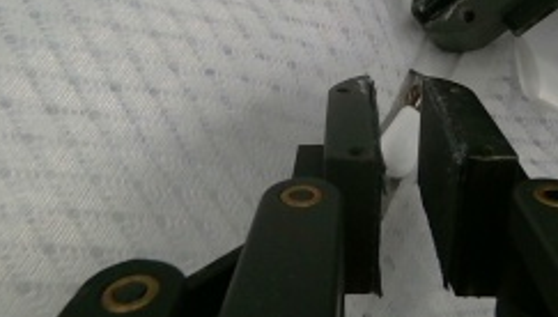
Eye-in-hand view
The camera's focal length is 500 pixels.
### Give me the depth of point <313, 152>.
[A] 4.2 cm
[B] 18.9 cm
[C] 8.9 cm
C

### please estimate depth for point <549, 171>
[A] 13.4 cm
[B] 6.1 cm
A

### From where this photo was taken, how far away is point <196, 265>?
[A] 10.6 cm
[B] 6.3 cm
A

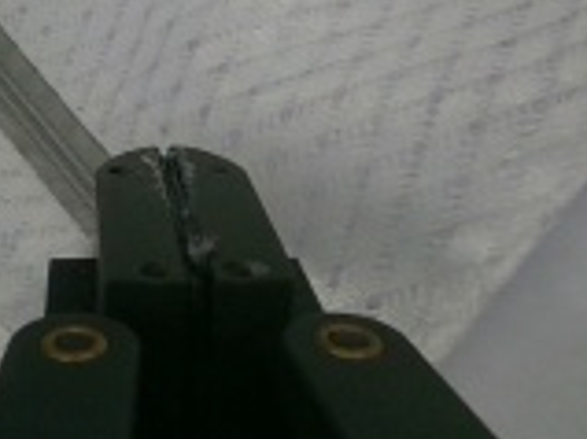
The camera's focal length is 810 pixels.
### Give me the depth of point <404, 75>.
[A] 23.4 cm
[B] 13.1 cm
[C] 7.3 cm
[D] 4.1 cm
B

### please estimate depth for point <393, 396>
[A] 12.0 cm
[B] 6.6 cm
B

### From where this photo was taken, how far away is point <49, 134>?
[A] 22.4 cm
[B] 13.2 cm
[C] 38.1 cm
B

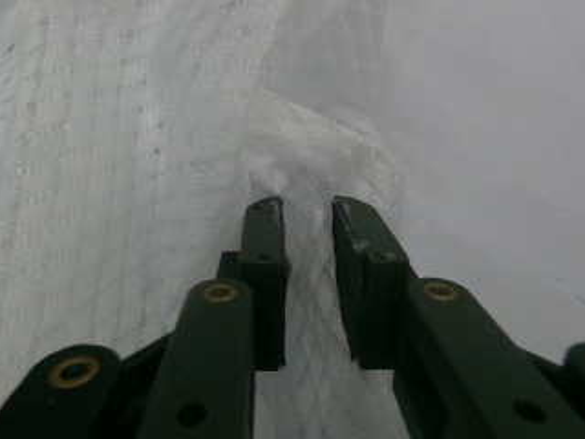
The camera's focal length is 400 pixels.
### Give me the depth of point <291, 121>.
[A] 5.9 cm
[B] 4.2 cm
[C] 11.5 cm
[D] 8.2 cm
C

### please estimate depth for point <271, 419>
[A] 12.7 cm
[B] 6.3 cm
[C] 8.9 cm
C

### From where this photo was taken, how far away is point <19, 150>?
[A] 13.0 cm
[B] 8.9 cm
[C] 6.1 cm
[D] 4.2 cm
A

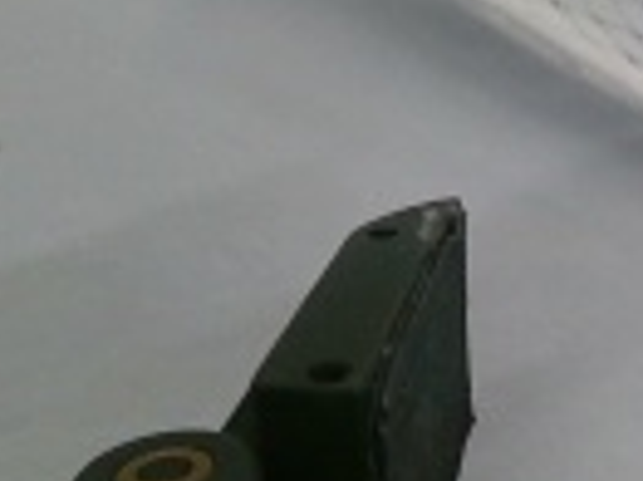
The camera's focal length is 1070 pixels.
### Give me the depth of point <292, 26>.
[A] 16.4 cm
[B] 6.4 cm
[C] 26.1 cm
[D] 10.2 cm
A

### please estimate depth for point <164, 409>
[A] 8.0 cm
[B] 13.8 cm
B

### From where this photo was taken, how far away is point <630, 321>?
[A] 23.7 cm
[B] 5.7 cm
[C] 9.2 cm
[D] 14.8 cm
D

